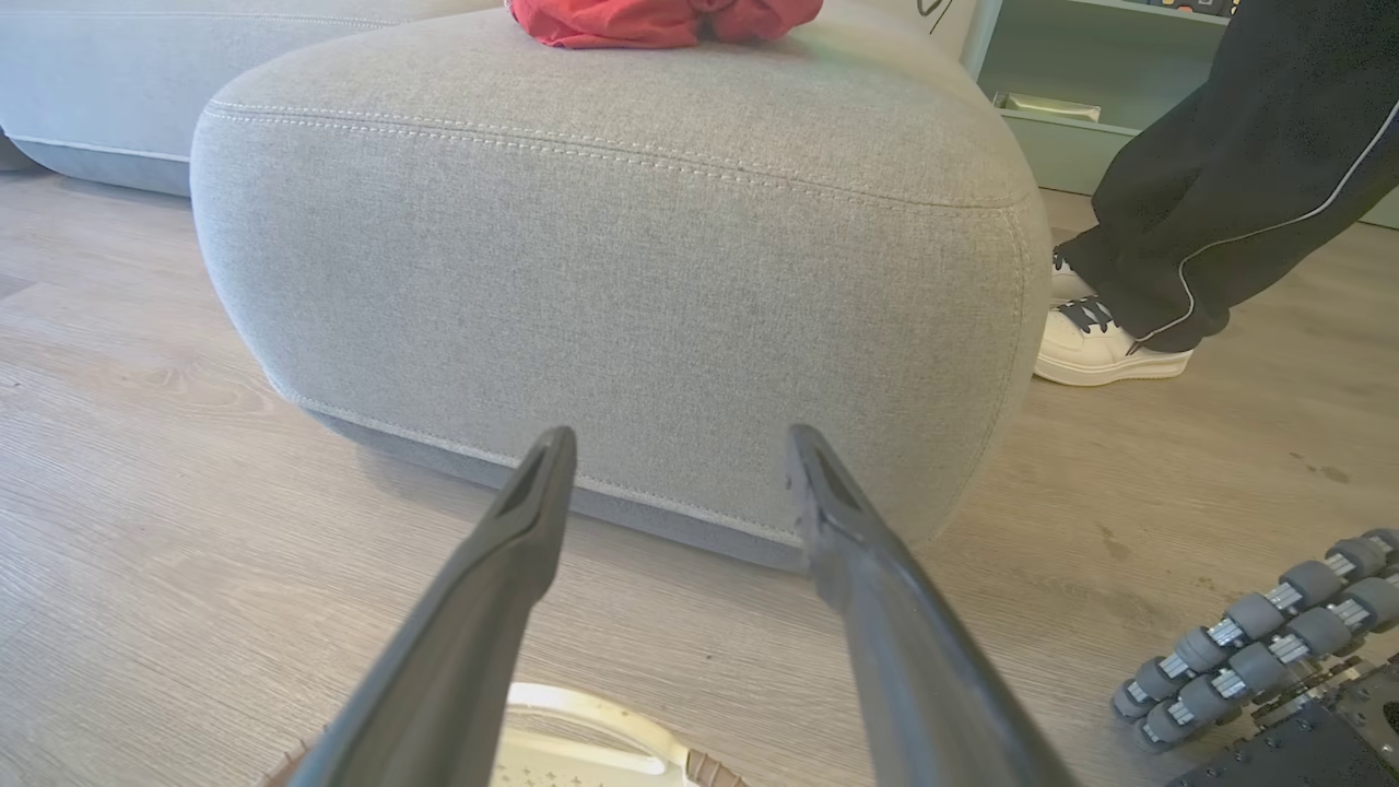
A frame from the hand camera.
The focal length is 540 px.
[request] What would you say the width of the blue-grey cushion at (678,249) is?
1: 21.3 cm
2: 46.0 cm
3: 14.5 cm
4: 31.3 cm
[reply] 4
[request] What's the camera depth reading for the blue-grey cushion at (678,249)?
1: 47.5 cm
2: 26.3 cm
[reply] 2
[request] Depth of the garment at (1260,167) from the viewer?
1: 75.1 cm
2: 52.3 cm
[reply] 2
